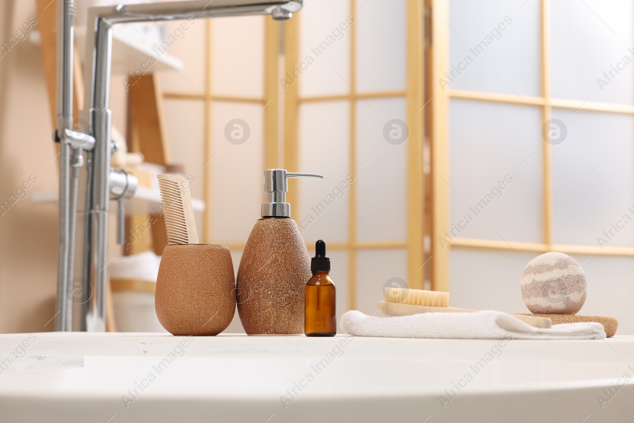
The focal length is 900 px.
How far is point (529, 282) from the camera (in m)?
0.999
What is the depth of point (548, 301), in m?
0.993
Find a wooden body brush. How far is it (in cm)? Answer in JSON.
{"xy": [436, 305], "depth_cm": 98.7}
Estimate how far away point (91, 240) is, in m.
1.208
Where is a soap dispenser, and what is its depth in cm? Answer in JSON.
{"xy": [274, 265], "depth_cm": 96.0}
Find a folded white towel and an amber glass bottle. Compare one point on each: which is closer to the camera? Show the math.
Folded white towel: at (463, 327), depth ≈ 84.7 cm
Amber glass bottle: at (320, 297), depth ≈ 94.4 cm
Comparison: 84.7 < 94.4
Answer: folded white towel
